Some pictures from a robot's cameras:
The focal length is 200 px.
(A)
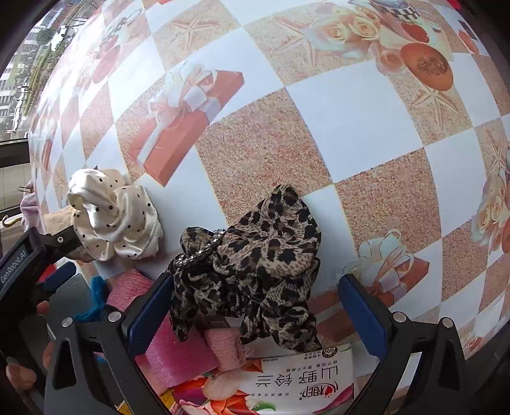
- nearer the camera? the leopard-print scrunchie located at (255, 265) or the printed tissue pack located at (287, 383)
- the leopard-print scrunchie
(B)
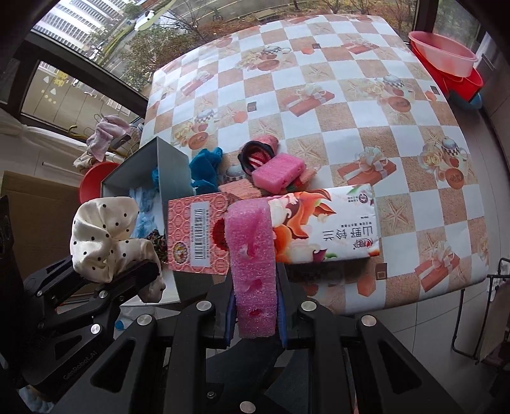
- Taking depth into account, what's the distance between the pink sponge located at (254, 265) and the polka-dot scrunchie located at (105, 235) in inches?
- 3.7 inches
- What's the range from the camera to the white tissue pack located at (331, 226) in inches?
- 8.8 inches
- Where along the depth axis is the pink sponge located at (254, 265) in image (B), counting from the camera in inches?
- 3.3 inches
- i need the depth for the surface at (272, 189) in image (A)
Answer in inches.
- 4.3 inches
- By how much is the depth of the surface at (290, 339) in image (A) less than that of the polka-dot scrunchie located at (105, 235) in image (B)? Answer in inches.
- 0.8 inches
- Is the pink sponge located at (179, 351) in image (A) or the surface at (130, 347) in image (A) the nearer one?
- the surface at (130, 347) in image (A)
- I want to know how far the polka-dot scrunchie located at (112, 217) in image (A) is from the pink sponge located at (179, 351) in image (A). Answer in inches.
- 3.8 inches
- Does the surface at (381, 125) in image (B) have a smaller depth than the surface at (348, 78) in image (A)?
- no
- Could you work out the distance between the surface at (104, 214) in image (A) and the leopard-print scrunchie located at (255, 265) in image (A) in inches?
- 3.6 inches
